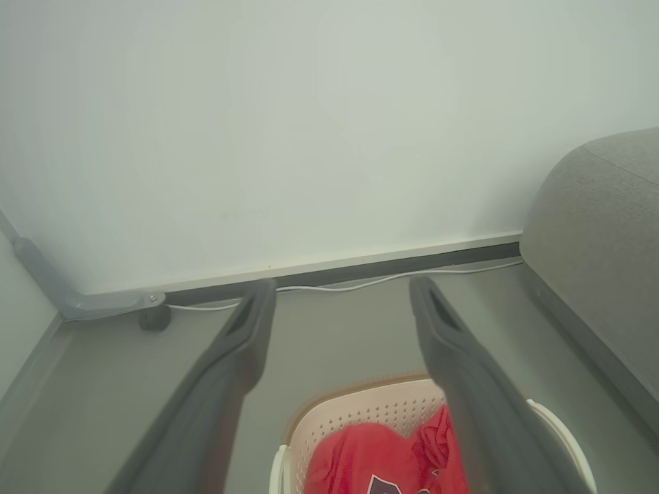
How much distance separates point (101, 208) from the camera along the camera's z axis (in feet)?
2.130

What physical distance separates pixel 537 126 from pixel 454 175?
0.185 meters

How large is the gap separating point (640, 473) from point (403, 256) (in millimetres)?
548

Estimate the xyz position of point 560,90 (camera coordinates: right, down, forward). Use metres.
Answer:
(0.436, -0.297, 0.607)

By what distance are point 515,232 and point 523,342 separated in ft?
0.997

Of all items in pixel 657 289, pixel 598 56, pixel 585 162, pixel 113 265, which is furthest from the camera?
pixel 113 265

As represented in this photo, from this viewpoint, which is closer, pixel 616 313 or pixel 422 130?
pixel 616 313

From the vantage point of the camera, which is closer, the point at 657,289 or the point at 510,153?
the point at 657,289

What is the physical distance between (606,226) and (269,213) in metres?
0.574

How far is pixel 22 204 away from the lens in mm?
625

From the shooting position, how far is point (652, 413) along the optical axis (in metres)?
0.396

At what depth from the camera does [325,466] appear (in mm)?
405

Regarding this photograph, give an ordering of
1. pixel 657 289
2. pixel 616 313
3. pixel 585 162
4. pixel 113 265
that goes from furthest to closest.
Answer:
pixel 113 265 → pixel 585 162 → pixel 616 313 → pixel 657 289

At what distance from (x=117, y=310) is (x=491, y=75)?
87.1 centimetres

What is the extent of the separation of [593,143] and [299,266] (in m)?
0.604

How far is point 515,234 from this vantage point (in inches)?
31.48

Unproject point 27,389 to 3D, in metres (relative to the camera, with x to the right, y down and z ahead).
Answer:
(-0.553, 0.260, 0.608)

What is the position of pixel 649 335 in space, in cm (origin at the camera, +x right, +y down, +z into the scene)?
(40.7, 11.2, 38.4)

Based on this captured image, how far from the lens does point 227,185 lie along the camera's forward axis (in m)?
0.653

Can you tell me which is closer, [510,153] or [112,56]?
[112,56]

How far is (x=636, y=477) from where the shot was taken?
407 millimetres

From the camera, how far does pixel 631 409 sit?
0.477 m

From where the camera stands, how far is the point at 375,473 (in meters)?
0.389
